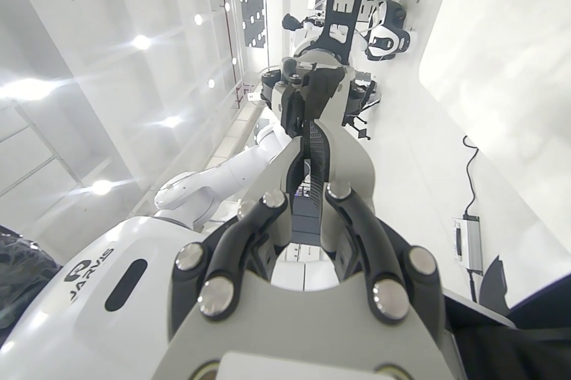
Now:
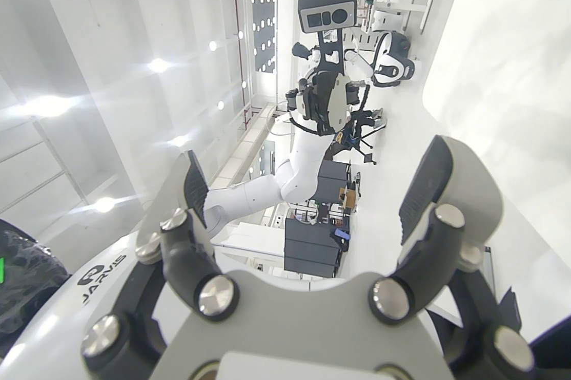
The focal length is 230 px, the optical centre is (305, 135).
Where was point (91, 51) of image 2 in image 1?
[67, 29]
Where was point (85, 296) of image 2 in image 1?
[72, 293]
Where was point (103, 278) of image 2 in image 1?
[91, 274]
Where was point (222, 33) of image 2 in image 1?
[207, 5]
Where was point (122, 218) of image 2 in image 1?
[121, 200]
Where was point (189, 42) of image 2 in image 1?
[173, 16]
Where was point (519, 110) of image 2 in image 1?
[523, 87]
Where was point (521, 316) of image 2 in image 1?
[507, 283]
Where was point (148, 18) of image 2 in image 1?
out of view
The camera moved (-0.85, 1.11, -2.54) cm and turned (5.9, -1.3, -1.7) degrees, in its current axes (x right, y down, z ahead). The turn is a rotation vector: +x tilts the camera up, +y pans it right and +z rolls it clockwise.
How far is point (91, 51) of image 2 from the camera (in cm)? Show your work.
Match in image 1: (67, 29)
Lens distortion: small
With the camera's turn undone = (67, 29) rotated by (-5.9, 1.3, 1.7) degrees = (90, 52)
Disparity in x = 90 - 91 = -1 px, too small to triangulate
Estimated depth ~ 393.2 cm
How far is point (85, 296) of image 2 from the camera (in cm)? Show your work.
Match in image 1: (72, 293)
Lens distortion: small
With the camera's turn undone = (72, 293) rotated by (-5.9, 1.3, 1.7) degrees = (60, 319)
Disparity in x = 60 - 85 = -25 px
Pixels from centre = 60 - 305 = -245 px
Depth = (focal length * move right - pixels from centre * move ahead) / disparity = (230 * (-0.85) - (-245) * (-2.54)) / (-25) = (-195.5 - 622.3) / (-25) = -817.8 / (-25) = 32.7 cm
